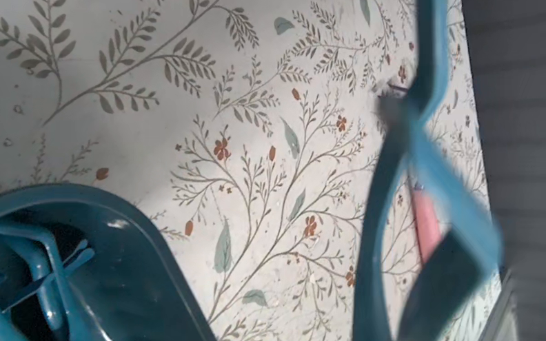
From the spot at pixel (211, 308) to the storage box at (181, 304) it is 0.089 m.
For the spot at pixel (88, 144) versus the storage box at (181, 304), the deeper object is the spot at pixel (88, 144).
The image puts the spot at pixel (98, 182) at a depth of 0.231 m.
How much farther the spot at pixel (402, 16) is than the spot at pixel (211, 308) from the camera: 0.186 m.
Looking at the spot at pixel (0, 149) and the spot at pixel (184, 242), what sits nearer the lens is the spot at pixel (0, 149).
